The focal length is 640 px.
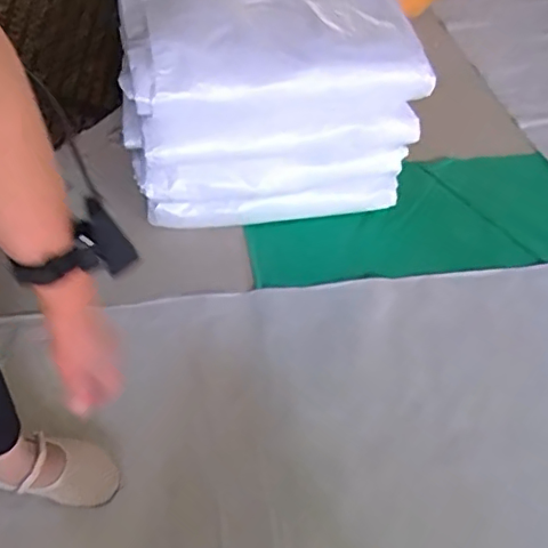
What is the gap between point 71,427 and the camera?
1091 mm

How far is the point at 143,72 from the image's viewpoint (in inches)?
46.22

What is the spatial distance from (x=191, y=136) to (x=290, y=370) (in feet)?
1.597

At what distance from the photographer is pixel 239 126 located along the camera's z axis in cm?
124.8

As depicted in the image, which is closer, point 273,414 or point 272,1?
point 273,414

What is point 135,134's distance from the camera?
1241 mm

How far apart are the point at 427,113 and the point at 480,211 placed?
28.6 cm

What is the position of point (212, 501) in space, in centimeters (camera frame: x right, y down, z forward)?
(-9.6, 35.4, 102.1)

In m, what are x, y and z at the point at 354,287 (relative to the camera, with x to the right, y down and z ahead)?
(0.164, 0.026, 1.325)

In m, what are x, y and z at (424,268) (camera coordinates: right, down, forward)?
(0.330, -0.013, 1.435)

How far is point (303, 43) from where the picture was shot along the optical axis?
49.68 inches

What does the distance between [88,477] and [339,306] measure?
0.564m

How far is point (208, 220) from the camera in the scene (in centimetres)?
138.0

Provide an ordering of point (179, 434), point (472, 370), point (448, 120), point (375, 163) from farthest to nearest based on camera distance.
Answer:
1. point (448, 120)
2. point (375, 163)
3. point (472, 370)
4. point (179, 434)

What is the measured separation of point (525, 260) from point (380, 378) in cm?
47.5

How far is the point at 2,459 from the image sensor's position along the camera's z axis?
3.235 ft

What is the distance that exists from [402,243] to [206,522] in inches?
30.04

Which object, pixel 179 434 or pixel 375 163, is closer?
pixel 179 434

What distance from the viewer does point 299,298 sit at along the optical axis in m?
1.305

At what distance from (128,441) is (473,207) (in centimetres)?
92.9

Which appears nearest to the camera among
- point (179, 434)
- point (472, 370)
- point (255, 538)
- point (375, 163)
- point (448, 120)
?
point (255, 538)

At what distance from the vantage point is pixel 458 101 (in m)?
1.590

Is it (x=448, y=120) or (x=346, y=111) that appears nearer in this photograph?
(x=346, y=111)
